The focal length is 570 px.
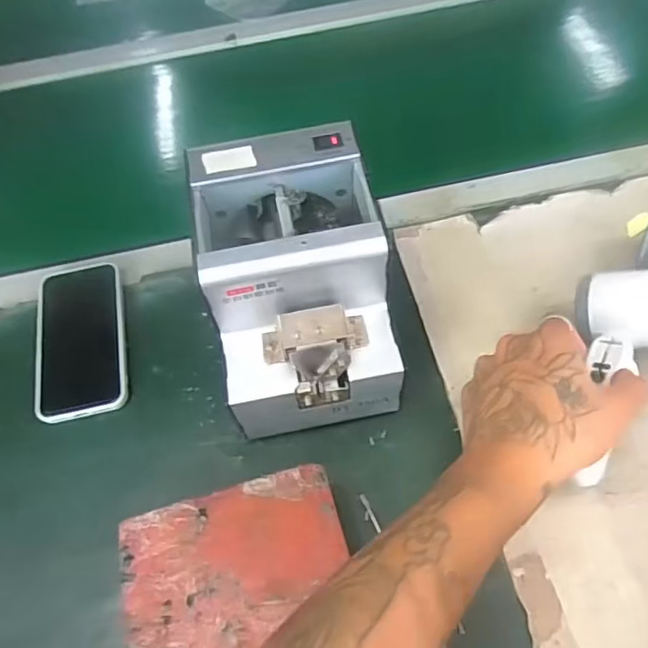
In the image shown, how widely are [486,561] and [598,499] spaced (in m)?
0.159

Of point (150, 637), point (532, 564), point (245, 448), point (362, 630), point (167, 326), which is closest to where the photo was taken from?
point (362, 630)

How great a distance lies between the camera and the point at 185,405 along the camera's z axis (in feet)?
1.555

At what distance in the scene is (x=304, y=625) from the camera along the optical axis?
268mm

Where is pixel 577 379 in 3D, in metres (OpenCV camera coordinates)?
(0.150, 0.033, 0.337)

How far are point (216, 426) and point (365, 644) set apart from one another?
240mm

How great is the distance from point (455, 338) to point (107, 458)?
0.299 m

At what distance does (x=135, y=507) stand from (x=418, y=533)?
0.807ft

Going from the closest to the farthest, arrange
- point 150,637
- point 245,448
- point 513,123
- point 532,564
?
point 150,637 < point 532,564 < point 245,448 < point 513,123

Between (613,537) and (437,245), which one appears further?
(437,245)

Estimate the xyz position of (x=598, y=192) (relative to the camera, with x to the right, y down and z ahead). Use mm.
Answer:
(265, -127, 550)

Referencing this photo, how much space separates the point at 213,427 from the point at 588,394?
28.0 centimetres

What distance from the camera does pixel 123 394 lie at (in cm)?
47.6

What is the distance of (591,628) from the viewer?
37.0 centimetres

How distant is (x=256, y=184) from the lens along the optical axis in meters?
0.414

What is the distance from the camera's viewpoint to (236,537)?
377 millimetres

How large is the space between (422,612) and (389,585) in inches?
0.76

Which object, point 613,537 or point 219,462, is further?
point 219,462

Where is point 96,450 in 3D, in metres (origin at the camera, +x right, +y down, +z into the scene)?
(-0.183, 0.102, 0.458)

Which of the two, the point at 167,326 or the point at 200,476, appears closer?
the point at 200,476

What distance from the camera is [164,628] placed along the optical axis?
351mm

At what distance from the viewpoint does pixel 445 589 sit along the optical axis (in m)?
0.277

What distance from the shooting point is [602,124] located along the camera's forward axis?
153.7 cm
